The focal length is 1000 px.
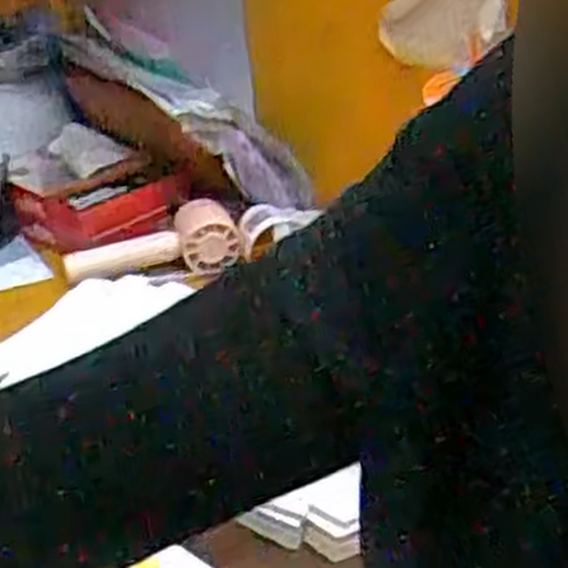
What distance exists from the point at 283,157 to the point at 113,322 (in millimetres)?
238

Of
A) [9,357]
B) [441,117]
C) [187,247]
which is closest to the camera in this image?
[441,117]

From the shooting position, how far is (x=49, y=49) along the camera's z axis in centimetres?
95.5

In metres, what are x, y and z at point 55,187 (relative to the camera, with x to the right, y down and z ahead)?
(-0.215, -0.090, 0.923)

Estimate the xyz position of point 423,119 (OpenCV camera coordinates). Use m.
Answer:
(0.042, -0.050, 0.303)

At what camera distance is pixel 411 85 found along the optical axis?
916mm

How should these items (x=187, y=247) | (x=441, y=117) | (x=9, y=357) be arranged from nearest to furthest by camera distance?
1. (x=441, y=117)
2. (x=9, y=357)
3. (x=187, y=247)

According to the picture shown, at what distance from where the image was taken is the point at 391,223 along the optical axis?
0.319 m

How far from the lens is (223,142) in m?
0.840

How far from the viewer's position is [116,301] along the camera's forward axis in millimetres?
816

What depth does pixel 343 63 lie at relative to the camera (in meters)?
0.893

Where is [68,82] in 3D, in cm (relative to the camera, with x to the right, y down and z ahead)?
(-21.5, -20.1, 96.9)

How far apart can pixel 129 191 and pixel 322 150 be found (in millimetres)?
184

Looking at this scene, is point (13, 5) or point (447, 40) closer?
point (447, 40)

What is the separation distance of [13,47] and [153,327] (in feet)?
2.293

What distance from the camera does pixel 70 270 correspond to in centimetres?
85.7

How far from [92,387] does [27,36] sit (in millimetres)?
742

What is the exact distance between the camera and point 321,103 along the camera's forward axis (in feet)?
2.976

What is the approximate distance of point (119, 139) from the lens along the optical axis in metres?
0.967

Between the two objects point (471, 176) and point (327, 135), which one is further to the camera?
point (327, 135)

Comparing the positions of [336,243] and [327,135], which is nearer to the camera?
[336,243]

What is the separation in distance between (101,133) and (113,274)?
183 mm
